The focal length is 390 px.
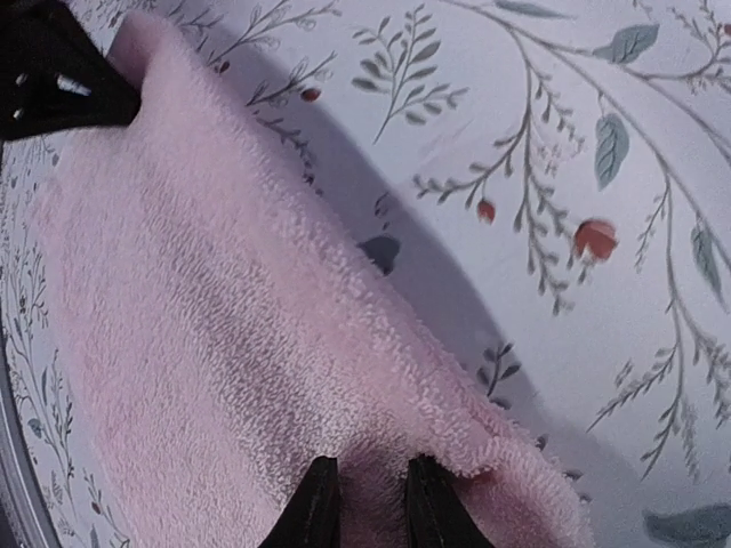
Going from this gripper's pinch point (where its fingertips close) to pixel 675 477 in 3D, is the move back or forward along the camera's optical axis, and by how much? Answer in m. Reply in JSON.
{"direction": "back", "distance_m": 0.023}

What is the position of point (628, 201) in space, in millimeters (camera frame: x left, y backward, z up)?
(-69, -85, 18)

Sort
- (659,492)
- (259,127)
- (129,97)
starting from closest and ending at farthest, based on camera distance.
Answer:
(659,492) → (259,127) → (129,97)

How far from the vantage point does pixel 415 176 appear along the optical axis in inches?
4.31

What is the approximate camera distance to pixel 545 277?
0.092m

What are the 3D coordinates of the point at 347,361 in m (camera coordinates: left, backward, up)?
(0.005, -0.100, -0.024)

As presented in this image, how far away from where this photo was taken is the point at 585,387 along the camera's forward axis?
0.085 m

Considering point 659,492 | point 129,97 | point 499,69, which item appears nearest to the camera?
point 659,492

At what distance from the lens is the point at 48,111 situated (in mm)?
131

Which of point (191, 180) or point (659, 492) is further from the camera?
point (191, 180)

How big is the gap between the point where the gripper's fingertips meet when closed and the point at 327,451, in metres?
0.014

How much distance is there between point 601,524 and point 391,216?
107mm

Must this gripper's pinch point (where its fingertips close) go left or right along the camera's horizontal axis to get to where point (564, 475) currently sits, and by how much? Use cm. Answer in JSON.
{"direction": "right", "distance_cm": 5.0}

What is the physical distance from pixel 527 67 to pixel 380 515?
0.134 m

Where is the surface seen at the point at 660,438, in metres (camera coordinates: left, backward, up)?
(-0.076, -0.074, -0.043)

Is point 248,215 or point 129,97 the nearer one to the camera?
point 248,215

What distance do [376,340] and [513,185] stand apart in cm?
5.5

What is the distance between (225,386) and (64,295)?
0.149 metres

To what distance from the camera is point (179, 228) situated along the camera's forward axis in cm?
13.5

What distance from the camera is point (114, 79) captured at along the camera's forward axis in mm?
149

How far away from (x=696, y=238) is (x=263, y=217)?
0.125m

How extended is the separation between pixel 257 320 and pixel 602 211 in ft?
0.338

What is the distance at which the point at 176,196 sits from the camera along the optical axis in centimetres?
13.9

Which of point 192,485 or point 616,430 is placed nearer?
point 616,430

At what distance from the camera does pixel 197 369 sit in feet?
0.407

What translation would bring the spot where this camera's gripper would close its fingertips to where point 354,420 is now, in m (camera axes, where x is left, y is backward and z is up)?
(0.005, -0.004, 0.013)

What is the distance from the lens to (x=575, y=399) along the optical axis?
0.280 ft
